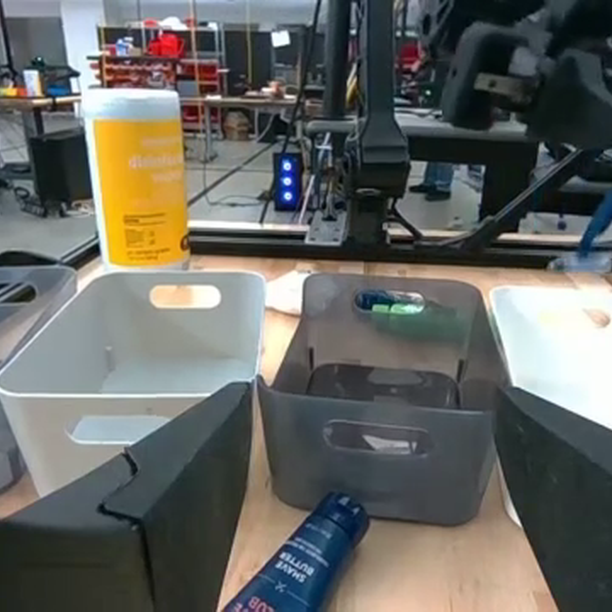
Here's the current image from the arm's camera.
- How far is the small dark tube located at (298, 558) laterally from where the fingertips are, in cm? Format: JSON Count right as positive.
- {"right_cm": -2.3}
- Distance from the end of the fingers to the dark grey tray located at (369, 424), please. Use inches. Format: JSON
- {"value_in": 7.4}
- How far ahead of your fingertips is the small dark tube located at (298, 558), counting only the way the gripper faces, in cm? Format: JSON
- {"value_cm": 11.3}
